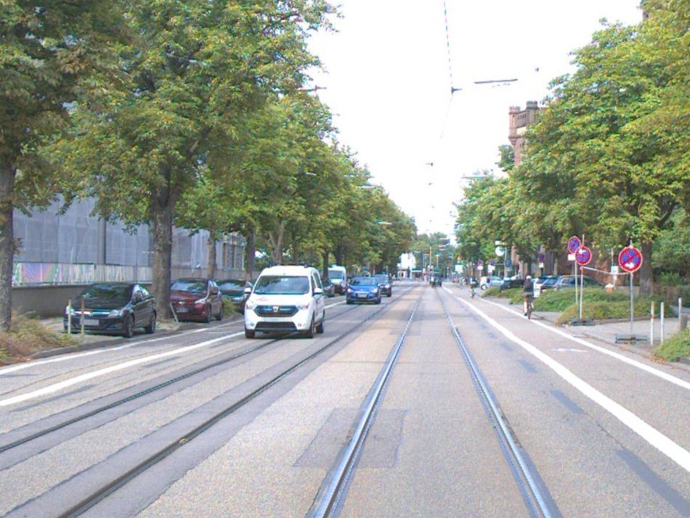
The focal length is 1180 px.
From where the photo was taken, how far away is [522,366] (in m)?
20.5

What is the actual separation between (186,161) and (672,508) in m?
31.3

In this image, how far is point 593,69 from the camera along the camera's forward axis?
44617 mm

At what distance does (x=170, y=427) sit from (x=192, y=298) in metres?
29.9

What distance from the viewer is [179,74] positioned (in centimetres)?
3728

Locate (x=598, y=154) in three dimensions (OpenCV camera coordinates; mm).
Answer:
(9108, -3579, 41921)

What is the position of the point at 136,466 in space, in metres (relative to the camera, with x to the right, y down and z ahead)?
(-1.67, 1.59, 9.67)

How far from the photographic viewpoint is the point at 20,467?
962 cm

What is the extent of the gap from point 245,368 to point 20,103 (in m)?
7.77

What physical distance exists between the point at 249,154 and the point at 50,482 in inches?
1526

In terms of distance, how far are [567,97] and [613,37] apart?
9.24 ft

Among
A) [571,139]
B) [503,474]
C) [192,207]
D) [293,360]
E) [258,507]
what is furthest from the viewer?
[192,207]

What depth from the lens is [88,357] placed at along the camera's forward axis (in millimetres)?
23316

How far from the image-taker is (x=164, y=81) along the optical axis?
1385 inches

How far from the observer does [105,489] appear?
860cm

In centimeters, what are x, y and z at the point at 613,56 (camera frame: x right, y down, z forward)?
(966, -695, 4205)

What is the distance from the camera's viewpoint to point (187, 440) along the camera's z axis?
1115 cm

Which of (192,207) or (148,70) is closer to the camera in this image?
(148,70)

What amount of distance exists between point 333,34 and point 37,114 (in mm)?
13870

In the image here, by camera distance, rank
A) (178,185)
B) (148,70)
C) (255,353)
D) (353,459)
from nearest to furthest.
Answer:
1. (353,459)
2. (255,353)
3. (148,70)
4. (178,185)

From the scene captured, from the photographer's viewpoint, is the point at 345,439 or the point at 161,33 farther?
the point at 161,33

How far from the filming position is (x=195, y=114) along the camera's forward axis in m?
35.3
